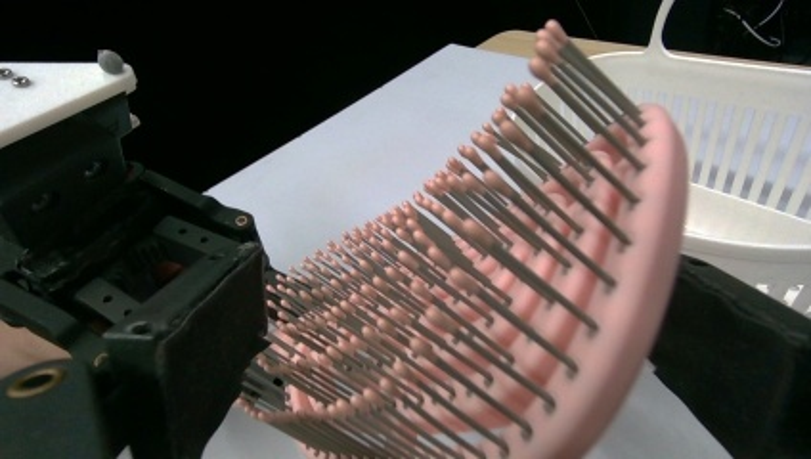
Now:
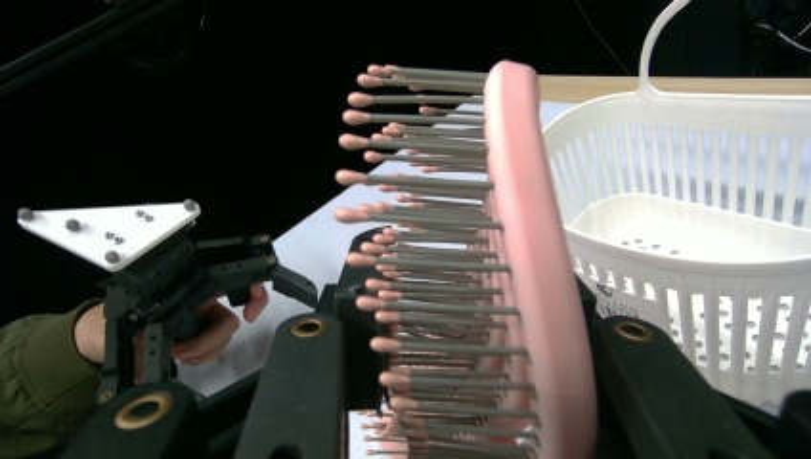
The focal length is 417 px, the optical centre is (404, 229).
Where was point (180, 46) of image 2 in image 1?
out of view
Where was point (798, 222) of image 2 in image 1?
[782, 208]
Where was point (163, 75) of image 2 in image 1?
out of view
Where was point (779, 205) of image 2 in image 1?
[766, 188]
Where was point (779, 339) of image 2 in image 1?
hidden
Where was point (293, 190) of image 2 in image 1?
[245, 128]
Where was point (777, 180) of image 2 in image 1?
[771, 162]
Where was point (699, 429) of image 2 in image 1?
on the gripper
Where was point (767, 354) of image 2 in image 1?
hidden
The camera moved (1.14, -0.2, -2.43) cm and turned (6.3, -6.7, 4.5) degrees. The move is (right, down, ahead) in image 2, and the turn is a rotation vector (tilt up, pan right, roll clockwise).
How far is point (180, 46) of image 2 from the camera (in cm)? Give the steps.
Same point in image 1: out of view, so can't triangulate
Estimated depth ≈ 83.5 cm
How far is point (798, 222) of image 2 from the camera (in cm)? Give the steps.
Same point in image 1: (782, 208)
Lens distortion: small
With the camera's turn undone = (782, 208) rotated by (-6.3, 6.7, -4.5) degrees = (879, 219)
Shift in x = 879 − 798 = 81 px
Pixels from centre = 879 − 404 = 475 px
Depth = (focal length × move right − pixels from centre × move ahead) ÷ shift = (417 × 1.14 − 475 × (-2.43)) ÷ 81 = (475.38 − (-1154.25)) ÷ 81 = 1629.63 ÷ 81 = 20.1 cm
